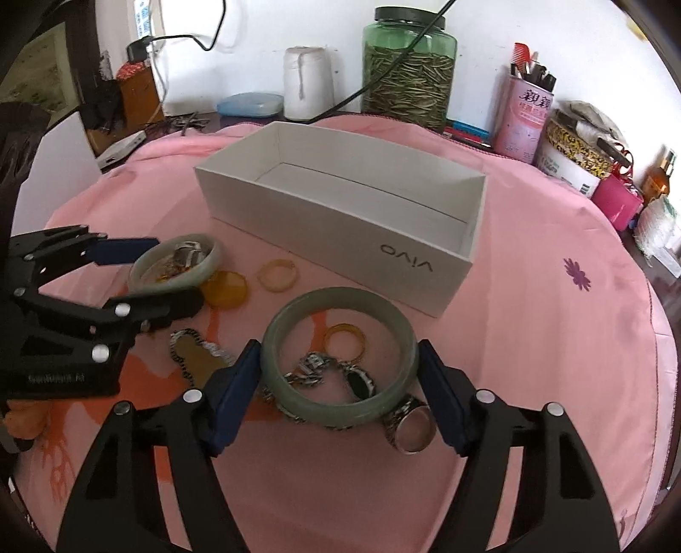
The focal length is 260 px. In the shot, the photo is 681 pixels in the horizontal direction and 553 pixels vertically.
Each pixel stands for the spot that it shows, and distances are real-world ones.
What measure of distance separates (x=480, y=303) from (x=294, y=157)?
191mm

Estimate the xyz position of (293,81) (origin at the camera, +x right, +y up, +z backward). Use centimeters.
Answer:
(-6.2, 27.2, -28.2)

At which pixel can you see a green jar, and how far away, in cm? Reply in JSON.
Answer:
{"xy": [409, 68], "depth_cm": 21.2}

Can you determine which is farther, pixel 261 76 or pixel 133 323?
pixel 261 76

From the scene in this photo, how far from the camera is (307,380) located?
0.11 meters

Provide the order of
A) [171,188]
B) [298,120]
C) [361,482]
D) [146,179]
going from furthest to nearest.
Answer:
[298,120] → [146,179] → [171,188] → [361,482]

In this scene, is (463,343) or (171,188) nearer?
(463,343)

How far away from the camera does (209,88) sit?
387 millimetres

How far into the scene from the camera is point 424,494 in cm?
8.0

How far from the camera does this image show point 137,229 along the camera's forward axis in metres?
0.19

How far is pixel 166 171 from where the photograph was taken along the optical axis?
25.2 centimetres

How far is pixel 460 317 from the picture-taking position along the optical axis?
0.14 m

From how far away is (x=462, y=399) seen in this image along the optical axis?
0.07 m

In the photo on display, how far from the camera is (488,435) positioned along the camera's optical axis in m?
0.05

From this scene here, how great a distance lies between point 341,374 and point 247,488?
73mm

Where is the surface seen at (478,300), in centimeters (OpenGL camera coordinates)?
(8.4, -1.3, -14.1)

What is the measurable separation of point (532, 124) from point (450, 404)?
329 mm

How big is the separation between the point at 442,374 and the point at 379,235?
64 mm
